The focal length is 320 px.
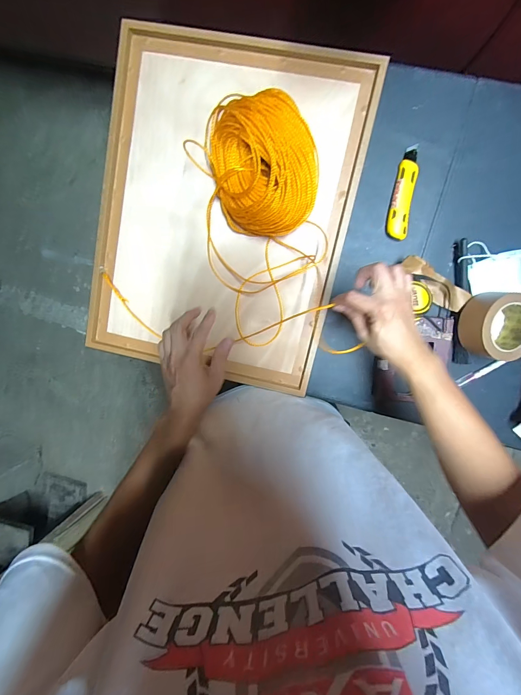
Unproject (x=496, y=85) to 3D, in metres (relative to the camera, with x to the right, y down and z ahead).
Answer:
(0.391, -0.433, 0.526)

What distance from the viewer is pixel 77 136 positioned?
51.92 inches

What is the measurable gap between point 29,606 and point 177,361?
0.879 ft

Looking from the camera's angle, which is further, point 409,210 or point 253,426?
point 409,210

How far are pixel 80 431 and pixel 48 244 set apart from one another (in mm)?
866

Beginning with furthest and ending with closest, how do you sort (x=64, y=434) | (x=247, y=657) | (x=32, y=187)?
(x=64, y=434) > (x=32, y=187) > (x=247, y=657)

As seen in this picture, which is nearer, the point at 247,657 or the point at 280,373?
the point at 247,657

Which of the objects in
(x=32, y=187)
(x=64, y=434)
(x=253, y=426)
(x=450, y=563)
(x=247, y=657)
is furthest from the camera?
(x=64, y=434)

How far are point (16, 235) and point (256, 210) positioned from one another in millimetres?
1446

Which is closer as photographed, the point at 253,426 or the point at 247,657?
the point at 247,657

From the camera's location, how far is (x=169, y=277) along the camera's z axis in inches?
24.25

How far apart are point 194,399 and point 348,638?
1.009 ft

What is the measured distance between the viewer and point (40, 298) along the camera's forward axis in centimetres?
144.3

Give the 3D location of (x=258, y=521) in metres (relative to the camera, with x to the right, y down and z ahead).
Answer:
(-0.002, 0.156, 0.286)

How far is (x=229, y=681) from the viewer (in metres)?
0.174

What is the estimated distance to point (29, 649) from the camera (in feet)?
0.732

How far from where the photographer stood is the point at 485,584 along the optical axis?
22.9 centimetres

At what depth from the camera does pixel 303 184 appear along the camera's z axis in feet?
1.614

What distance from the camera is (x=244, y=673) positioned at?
6.98 inches

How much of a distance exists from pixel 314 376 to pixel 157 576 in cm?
45.7

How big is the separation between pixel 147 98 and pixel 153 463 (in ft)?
2.055

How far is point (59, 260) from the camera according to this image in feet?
4.699

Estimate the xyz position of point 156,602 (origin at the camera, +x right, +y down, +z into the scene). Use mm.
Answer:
(-71, 175, 218)
